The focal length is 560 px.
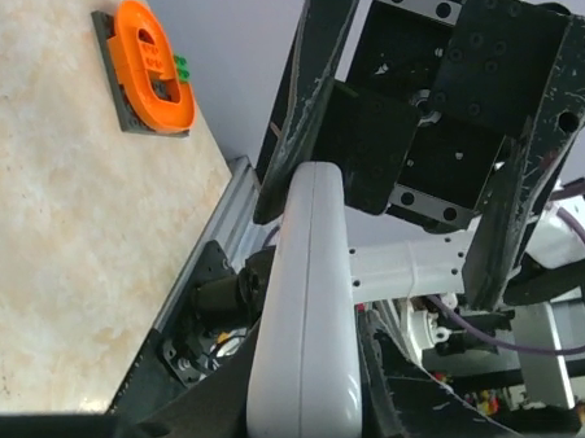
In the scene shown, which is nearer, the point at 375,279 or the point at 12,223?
the point at 12,223

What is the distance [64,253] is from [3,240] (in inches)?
2.42

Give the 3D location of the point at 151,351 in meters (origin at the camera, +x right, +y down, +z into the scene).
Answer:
(-0.140, 0.132, 0.557)

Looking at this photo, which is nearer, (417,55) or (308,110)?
(308,110)

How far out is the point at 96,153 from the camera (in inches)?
22.00

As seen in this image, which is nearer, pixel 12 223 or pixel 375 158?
pixel 375 158

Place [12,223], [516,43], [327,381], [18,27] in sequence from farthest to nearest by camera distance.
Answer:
[18,27]
[12,223]
[516,43]
[327,381]

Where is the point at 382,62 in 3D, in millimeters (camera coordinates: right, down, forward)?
(40, -70, 253)

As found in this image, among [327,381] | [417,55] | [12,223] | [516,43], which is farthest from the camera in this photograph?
[12,223]

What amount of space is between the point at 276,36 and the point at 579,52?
0.614 meters

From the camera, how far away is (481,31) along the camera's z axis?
0.226 m

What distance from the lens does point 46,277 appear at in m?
0.460

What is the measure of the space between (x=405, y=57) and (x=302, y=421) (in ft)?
0.682

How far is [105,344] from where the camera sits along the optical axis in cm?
50.4

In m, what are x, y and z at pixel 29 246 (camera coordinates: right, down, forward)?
(-0.207, 0.022, 0.451)

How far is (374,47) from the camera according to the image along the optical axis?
25.3 cm

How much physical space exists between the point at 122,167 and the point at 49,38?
13.6cm

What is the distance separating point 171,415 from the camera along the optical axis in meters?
0.082

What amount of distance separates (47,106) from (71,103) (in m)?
0.037

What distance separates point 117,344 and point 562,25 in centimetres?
44.5

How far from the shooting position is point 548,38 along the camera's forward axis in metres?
0.221

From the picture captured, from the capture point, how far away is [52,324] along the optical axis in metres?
0.452

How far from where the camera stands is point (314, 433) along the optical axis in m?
0.074
